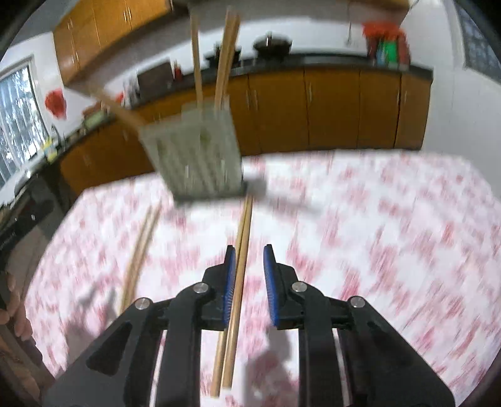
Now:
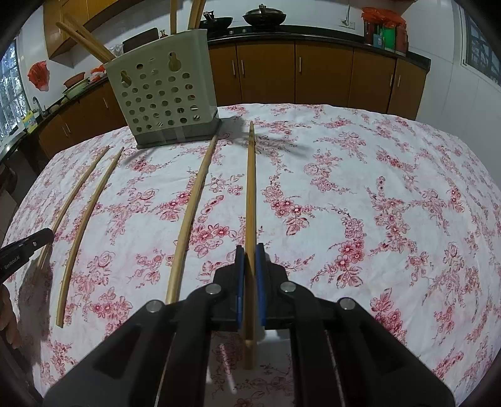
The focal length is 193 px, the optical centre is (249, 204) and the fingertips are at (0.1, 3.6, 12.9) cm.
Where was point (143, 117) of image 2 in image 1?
[179, 179]
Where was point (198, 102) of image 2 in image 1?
[227, 169]
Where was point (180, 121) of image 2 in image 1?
[212, 183]
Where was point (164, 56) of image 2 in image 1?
[195, 130]
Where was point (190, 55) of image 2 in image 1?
[218, 130]
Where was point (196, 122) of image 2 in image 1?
[225, 183]
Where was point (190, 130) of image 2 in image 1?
[220, 190]
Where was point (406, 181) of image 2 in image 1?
[403, 225]
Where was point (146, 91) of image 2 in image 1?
[180, 158]
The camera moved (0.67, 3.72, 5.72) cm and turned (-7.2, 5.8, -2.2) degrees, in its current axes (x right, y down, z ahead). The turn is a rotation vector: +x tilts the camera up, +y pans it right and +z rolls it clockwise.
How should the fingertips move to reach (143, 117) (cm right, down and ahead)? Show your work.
In image 1: (179, 179)
Lens distortion: too large to triangulate
Depth by eye ≈ 21.4 cm
Right of the camera ≈ -14.3 cm
Down from the camera ≈ -11.7 cm
Offset = (right, down, depth) − fingertips = (-14.3, -11.7, 21.4) − (0.1, 3.6, 12.9) = (-14.4, -15.3, 8.5) cm
Between the fingers? no
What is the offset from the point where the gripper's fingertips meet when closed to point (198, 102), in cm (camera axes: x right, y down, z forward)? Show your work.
In image 1: (227, 169)
Lens distortion: too large to triangulate
Depth by eye ≈ 20.3 cm
Right of the camera ≈ -6.1 cm
Down from the camera ≈ -12.2 cm
Offset = (right, down, depth) − fingertips = (-6.1, -12.2, 20.3) − (0.1, 3.6, 12.9) = (-6.2, -15.8, 7.4) cm
Between the fingers? no
